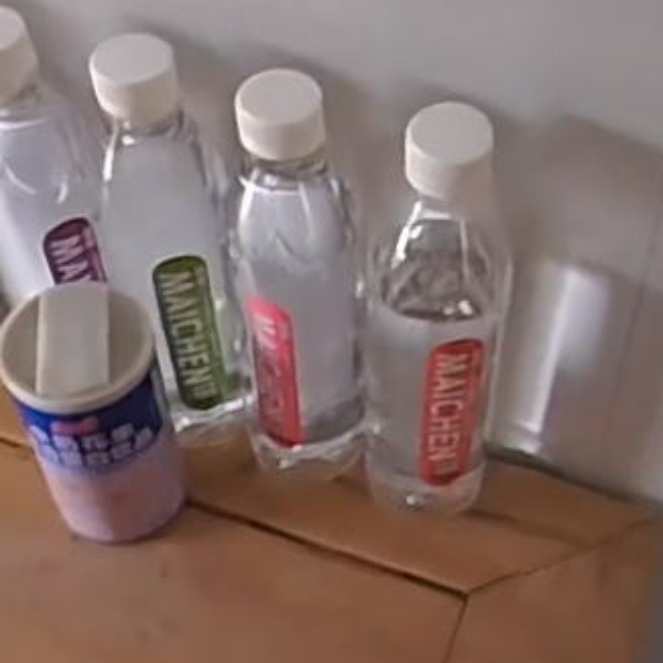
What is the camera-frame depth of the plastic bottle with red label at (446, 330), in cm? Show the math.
Edge pixels: (449, 101), (425, 510)
Physical size across the view ≈ 17.6 cm
Apparent size = √((449 - 425)² + (510 - 101)²) = 410 px
Focal length ≈ 1180 px
Depth = focal length × physical size / apparent size = 1180 × 17.6 / 410 = 50.7 cm
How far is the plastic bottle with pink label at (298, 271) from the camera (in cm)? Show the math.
Edge pixels: (272, 68), (322, 474)
Physical size across the view ≈ 17.8 cm
Apparent size = √((322 - 272)² + (474 - 68)²) = 409 px
Depth = focal length × physical size / apparent size = 1180 × 17.8 / 409 = 51.4 cm
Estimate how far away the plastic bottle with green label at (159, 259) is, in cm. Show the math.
Edge pixels: (138, 31), (197, 438)
Physical size across the view ≈ 18.3 cm
Apparent size = √((197 - 138)² + (438 - 31)²) = 411 px
Depth = focal length × physical size / apparent size = 1180 × 18.3 / 411 = 52.5 cm
